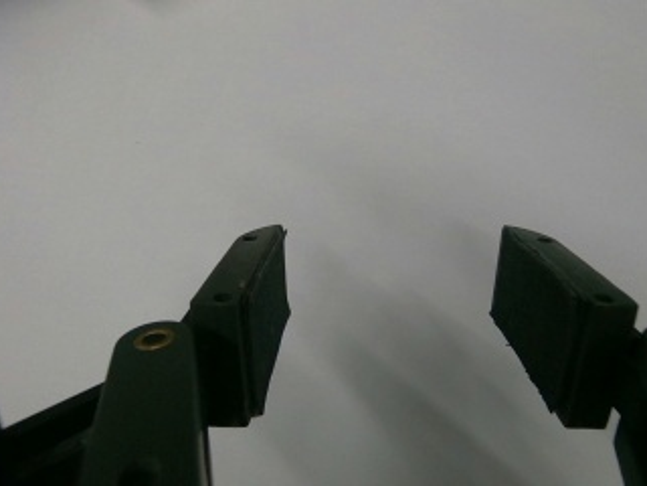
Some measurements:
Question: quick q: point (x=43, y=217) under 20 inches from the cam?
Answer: Yes

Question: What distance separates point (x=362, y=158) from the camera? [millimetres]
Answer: 160 millimetres.

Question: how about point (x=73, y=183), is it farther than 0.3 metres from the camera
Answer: No

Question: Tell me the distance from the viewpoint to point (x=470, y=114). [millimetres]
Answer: Close to 161 millimetres.

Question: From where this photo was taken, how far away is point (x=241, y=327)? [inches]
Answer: Roughly 2.8 inches from the viewpoint.

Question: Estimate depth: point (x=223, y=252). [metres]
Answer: Around 0.153 metres.

